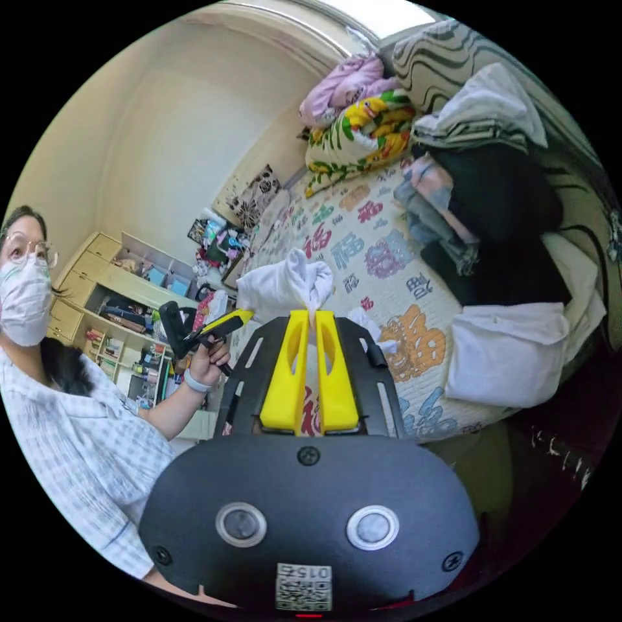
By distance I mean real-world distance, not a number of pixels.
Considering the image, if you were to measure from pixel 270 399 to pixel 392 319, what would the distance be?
0.45 metres

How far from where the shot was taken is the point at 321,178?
103.6 centimetres

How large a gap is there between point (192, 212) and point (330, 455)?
2.76m

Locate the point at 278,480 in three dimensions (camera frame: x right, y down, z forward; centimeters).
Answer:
(-0.9, 4.5, 3.8)

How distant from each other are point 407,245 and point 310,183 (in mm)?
1039

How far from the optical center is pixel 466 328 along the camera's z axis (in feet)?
0.96

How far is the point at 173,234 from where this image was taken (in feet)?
6.60

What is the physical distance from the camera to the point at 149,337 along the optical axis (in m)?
1.88

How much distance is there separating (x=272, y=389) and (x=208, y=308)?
2.04 m

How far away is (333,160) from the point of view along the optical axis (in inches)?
31.96

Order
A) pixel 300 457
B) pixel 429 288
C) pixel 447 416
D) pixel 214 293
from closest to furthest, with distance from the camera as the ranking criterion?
pixel 300 457, pixel 447 416, pixel 429 288, pixel 214 293

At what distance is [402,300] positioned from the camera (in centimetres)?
45.2

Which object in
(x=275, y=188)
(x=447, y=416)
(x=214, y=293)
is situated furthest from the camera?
(x=214, y=293)

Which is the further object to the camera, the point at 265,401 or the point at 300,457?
the point at 265,401

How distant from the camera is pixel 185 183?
4.993 feet

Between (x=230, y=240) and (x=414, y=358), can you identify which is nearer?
(x=414, y=358)

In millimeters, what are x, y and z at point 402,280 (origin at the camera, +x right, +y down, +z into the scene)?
(252, -100, 471)

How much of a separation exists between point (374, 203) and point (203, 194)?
7.028 ft

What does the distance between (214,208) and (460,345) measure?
8.405 ft

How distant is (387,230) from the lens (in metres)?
0.57

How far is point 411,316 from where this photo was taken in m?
0.42

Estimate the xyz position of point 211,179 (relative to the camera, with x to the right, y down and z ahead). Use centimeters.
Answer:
(-117.4, -159.4, 158.8)

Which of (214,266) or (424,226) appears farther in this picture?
(214,266)
